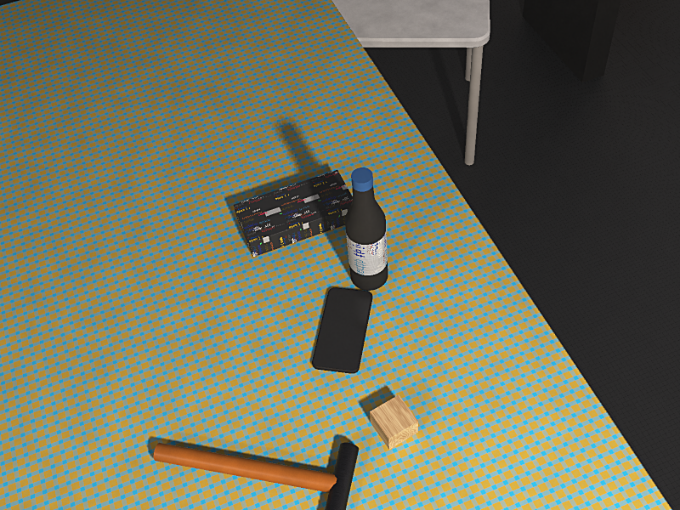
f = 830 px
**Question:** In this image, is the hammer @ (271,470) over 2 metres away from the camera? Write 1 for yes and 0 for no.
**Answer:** 0

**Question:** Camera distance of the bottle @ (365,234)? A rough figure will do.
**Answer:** Around 1.2 metres

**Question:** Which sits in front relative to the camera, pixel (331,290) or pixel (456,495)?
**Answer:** Pixel (456,495)

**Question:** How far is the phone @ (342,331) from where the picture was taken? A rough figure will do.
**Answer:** Around 1.3 metres

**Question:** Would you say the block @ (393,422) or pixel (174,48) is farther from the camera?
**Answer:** Pixel (174,48)

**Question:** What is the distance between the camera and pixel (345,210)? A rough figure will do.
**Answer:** Around 1.4 metres

